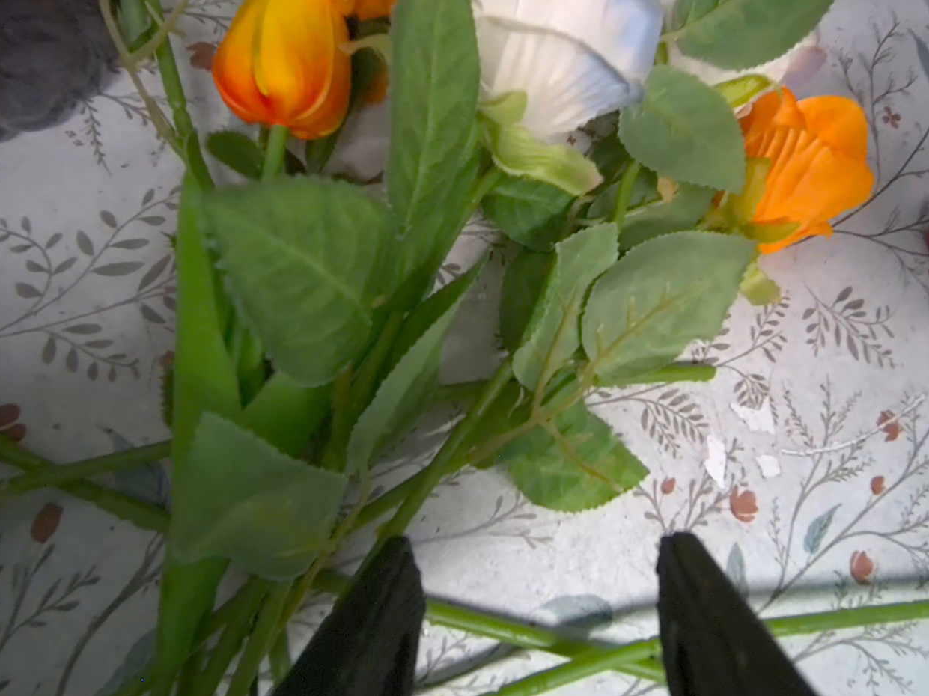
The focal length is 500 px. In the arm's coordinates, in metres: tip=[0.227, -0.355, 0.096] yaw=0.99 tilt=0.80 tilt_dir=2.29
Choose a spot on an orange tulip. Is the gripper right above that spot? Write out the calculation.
Orange tulip: pixel (282, 63)
Going straight down, the gripper lands at: (470, 505)
Gap right in the image ≈ -0.060 m
Gap up in the image ≈ 0.106 m
Image right, in the arm's axes = (cos(yaw), sin(yaw)) = (cos(0.99), sin(0.99)) = (0.549, 0.836)
Image up, in the arm's axes = (-sin(yaw), cos(yaw)) = (-0.836, 0.549)
Move = gap right * image right + gap up * image up = -0.060 * (0.549, 0.836) + 0.106 * (-0.836, 0.549) = (-0.122, 0.008) m
New position = tip + move = (0.227, -0.355) + (-0.122, 0.008) = (0.105, -0.347) m
Distance to move = sqrt((-0.122)^2 + 0.008^2) = 0.122 m
Lined up (within 0.02 m)? 0.122 >= 0.02, so no
